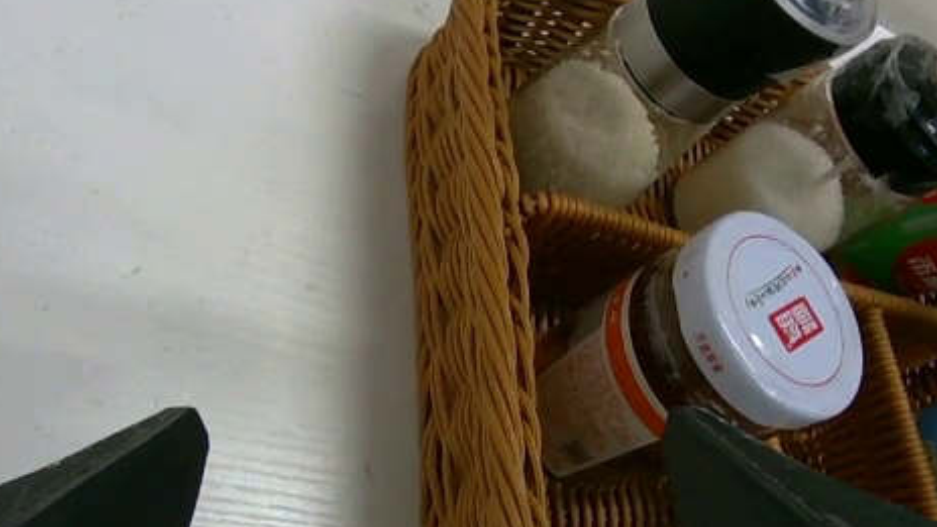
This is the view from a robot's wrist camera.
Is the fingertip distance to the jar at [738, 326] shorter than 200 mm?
Yes.
